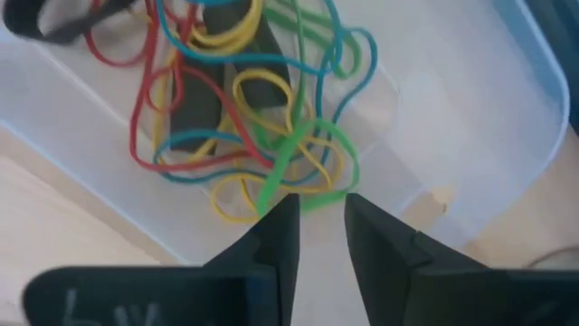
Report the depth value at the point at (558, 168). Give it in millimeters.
roughly 200 mm

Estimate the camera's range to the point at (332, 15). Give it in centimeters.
roughly 15.1 cm

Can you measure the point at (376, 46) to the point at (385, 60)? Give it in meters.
roughly 0.009 m

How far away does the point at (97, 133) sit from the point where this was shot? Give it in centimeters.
roughly 14.6 cm

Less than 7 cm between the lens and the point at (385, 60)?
no

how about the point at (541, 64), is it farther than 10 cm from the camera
yes

